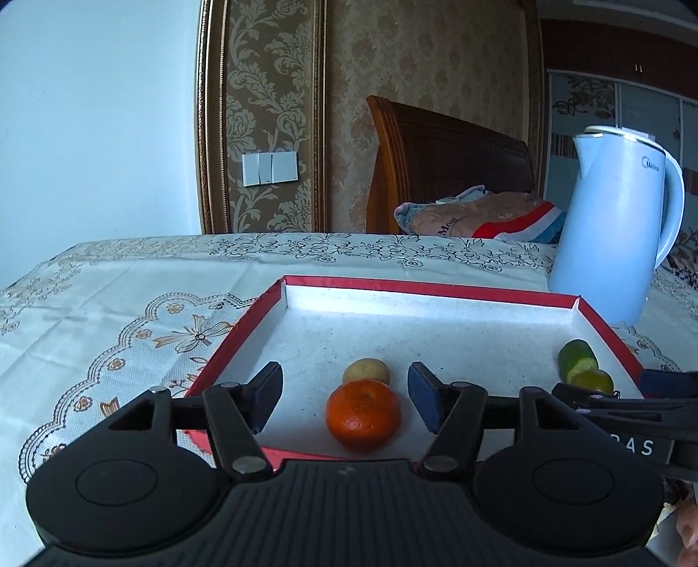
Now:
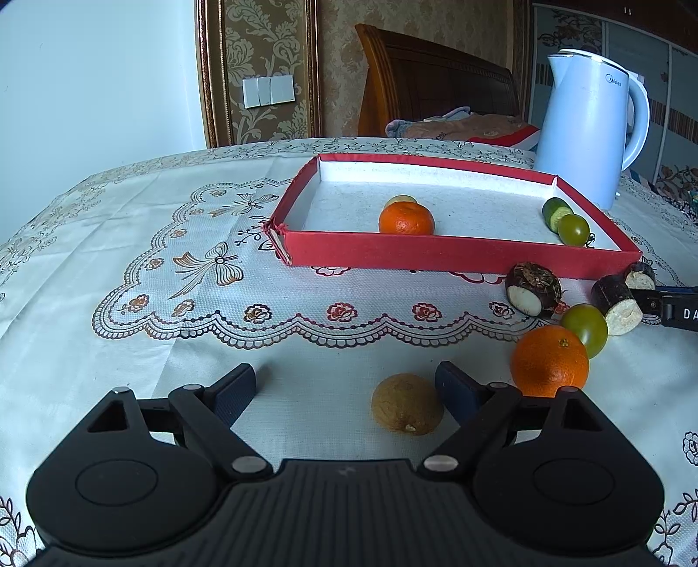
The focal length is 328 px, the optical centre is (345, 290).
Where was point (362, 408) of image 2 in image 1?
out of view
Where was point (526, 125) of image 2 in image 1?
[542, 202]
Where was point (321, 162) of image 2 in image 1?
[287, 286]
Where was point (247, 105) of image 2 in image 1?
[246, 183]
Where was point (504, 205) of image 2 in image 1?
[510, 349]
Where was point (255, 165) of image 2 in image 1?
[227, 270]
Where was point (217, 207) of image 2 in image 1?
[165, 333]
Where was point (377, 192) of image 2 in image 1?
[350, 333]
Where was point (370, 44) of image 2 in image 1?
[382, 119]
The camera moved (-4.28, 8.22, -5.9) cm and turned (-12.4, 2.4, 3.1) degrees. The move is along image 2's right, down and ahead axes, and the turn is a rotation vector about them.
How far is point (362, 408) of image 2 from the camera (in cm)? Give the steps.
Match in image 1: out of view, so can't triangulate
Depth ≈ 14.7 cm
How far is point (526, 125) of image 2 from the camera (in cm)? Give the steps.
Match in image 1: (542, 202)
Lens distortion: too large to triangulate
Depth ≈ 158.5 cm
